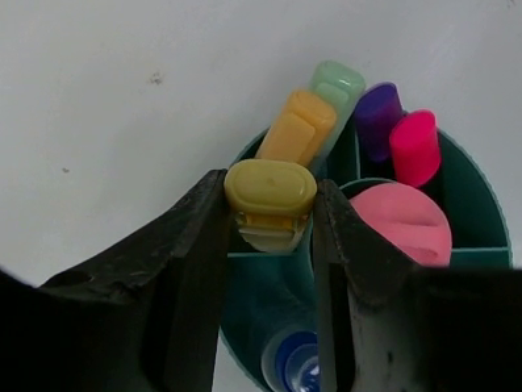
### To grasp the purple-capped marker, what opening width is needed, in millimeters? Return JSON.
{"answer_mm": 20}

### Sanity check: how long is the purple-capped marker really, in millimeters? Return JSON.
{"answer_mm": 38}

### how far away is the organizer from the camera in this shot
Use millimeters. Return JSON.
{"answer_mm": 262}

